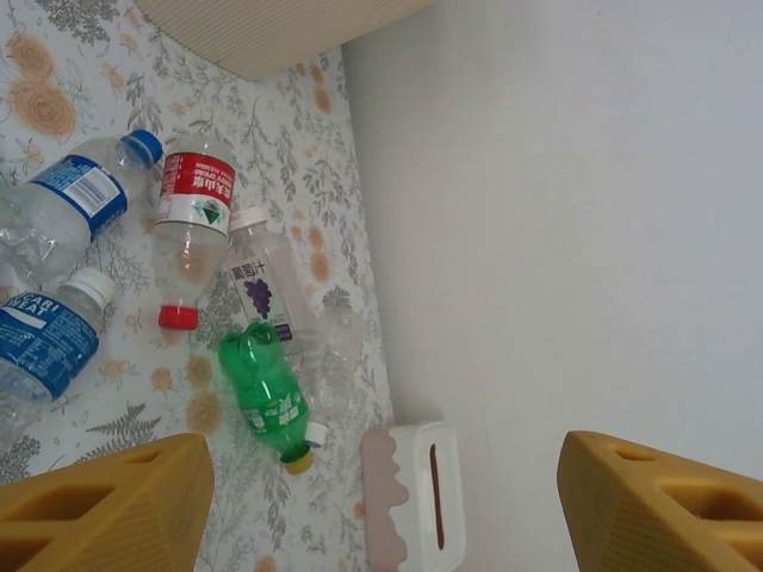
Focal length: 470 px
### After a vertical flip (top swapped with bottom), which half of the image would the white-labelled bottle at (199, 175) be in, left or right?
left

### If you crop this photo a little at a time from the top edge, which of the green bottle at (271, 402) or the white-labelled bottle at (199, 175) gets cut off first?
the white-labelled bottle

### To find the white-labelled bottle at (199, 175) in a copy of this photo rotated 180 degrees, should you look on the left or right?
right

